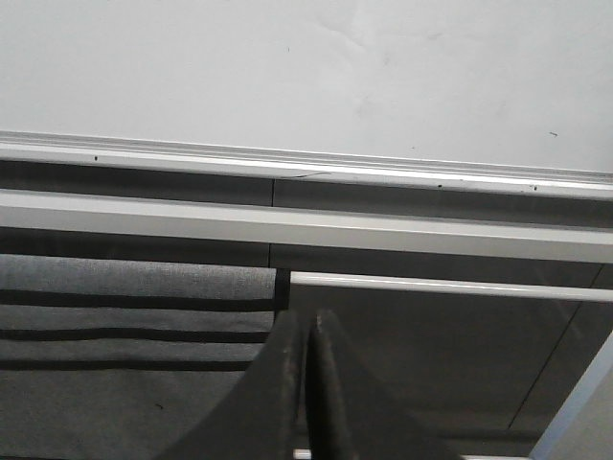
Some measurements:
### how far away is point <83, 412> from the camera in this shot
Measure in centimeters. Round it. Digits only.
47

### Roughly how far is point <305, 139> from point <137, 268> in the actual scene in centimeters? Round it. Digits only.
17

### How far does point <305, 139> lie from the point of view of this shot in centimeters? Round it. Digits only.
30

